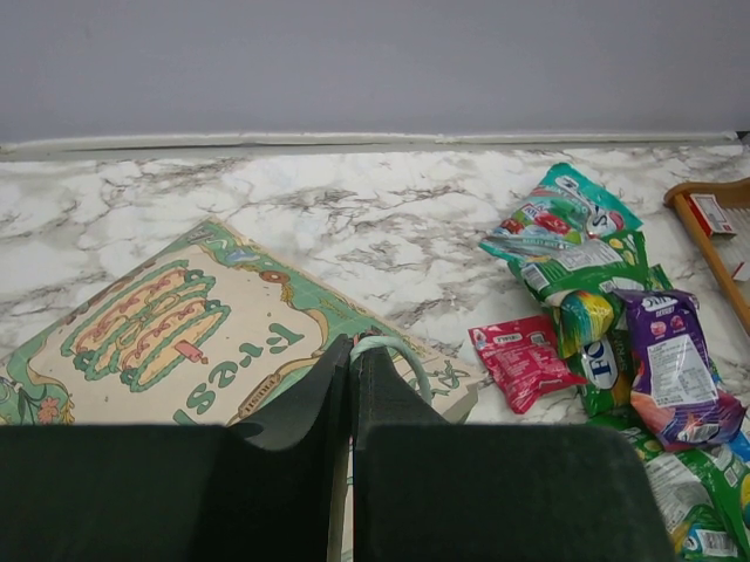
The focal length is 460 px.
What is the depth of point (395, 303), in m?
0.486
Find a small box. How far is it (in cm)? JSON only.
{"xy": [711, 217], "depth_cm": 59.0}
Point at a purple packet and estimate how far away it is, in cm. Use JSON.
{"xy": [675, 397], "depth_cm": 38.9}
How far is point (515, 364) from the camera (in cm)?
44.3
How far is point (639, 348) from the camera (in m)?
0.390
